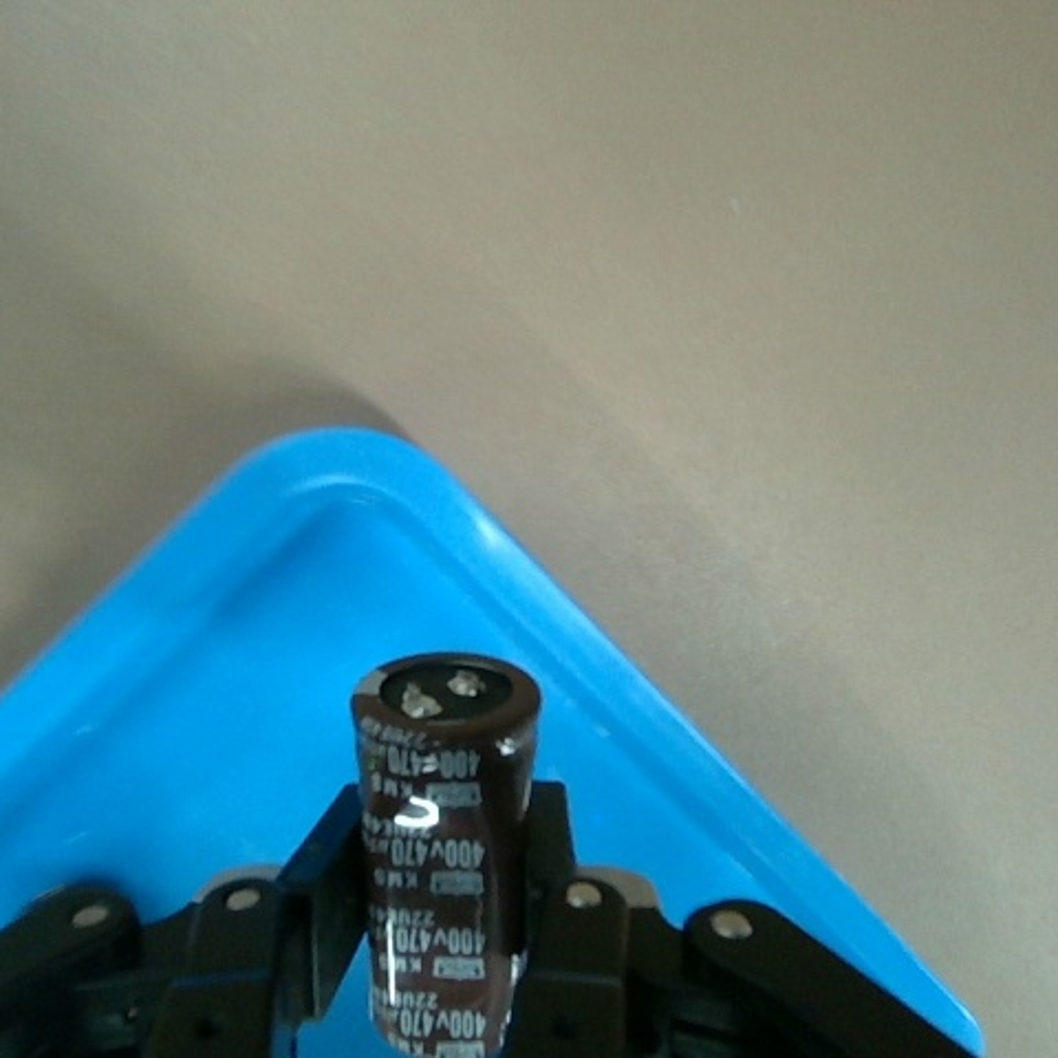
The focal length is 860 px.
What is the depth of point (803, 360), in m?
0.25
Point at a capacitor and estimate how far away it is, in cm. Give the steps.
Location: (444, 849)
Opposite edges: (366, 855), (523, 855)
Size in the image = 523 - 366 = 157 px
Physical size: about 2.4 cm
Distance from the camera = focal length * physical size / size in the image = 860 * 2.4 / 157 = 13.1 cm
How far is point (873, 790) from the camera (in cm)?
29.2
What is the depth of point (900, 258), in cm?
24.3
